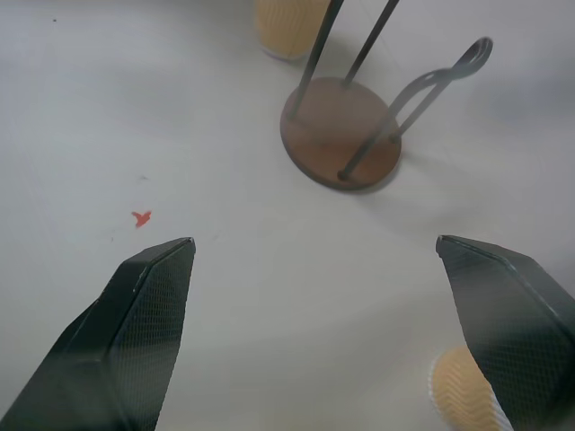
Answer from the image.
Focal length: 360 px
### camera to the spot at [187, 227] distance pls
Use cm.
Around 24.0 cm.

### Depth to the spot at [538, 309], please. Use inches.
Approximately 2.5 in.

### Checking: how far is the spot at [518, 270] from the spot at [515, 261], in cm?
I get 0.3 cm.

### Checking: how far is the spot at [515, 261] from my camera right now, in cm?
About 7.4 cm from the camera.

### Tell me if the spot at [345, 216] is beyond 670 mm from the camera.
no

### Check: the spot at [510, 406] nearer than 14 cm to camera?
yes

